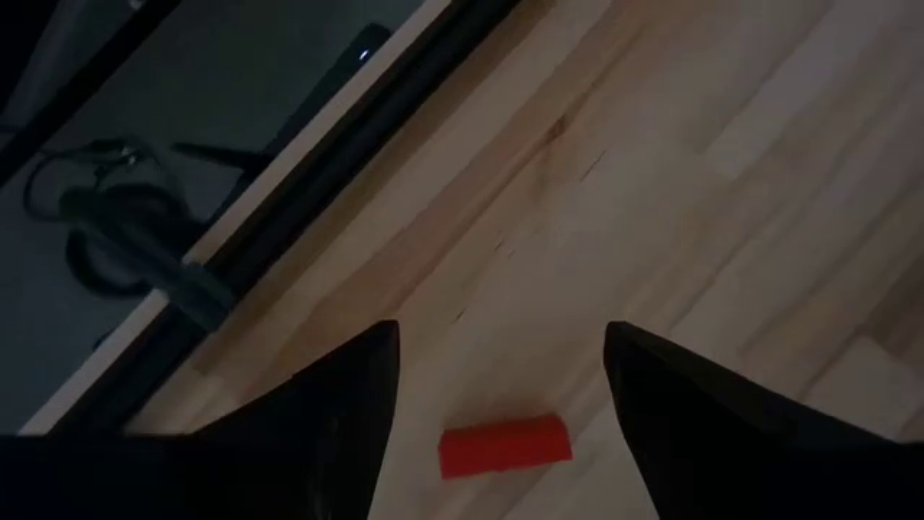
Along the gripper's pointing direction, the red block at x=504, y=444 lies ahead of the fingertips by 3.1 inches.
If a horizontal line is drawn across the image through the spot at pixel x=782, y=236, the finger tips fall below it.
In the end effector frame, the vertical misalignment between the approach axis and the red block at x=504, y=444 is 3.8 inches down.
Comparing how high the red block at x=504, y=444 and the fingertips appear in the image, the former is lower.
